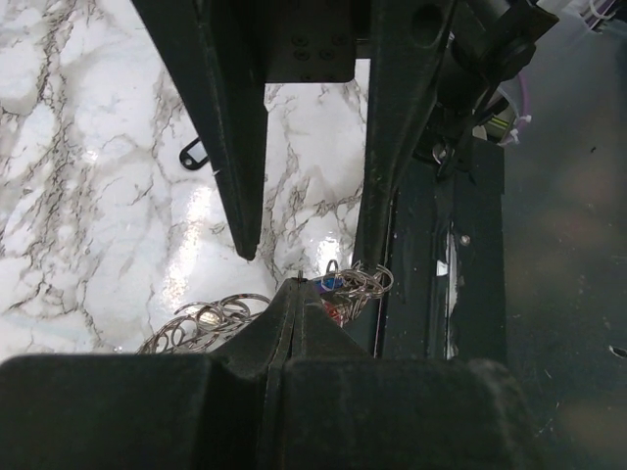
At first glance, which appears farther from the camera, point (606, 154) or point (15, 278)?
point (606, 154)

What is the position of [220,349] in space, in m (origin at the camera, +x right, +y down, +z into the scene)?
(-0.020, 0.023, 0.082)

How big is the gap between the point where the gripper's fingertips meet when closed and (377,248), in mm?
36

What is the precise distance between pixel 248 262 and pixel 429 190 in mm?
208

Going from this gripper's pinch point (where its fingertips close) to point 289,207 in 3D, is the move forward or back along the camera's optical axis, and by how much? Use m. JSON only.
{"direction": "forward", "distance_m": 0.208}

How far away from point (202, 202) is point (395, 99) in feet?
0.86

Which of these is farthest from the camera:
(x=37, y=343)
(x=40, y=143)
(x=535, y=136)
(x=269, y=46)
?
(x=535, y=136)

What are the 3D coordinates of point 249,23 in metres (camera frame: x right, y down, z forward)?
(-0.023, -0.076, 0.134)

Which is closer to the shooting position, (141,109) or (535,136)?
(141,109)

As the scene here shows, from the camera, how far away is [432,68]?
0.10 m

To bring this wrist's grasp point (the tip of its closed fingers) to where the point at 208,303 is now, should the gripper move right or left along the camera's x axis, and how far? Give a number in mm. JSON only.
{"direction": "left", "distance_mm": 80}

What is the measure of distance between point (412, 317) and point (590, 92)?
0.45 m

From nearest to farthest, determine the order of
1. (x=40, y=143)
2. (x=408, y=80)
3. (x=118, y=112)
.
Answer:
(x=408, y=80) → (x=40, y=143) → (x=118, y=112)

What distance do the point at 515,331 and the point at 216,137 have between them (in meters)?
0.36

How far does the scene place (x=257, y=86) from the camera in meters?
0.14

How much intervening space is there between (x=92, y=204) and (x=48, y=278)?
0.219 ft

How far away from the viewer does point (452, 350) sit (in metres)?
0.34

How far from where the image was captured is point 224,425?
0.04 metres

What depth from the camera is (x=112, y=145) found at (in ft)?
1.10

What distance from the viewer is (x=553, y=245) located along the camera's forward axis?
0.42 m

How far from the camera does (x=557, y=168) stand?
1.528 ft

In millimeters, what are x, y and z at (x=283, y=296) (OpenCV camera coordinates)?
(-10, 18, 122)

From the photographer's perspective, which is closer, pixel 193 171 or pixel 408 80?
pixel 408 80

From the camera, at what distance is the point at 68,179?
0.32 m

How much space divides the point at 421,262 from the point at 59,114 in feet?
1.17

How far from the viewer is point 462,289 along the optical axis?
370 mm

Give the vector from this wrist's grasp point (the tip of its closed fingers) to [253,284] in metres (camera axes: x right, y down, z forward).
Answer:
(-0.046, 0.019, 0.174)
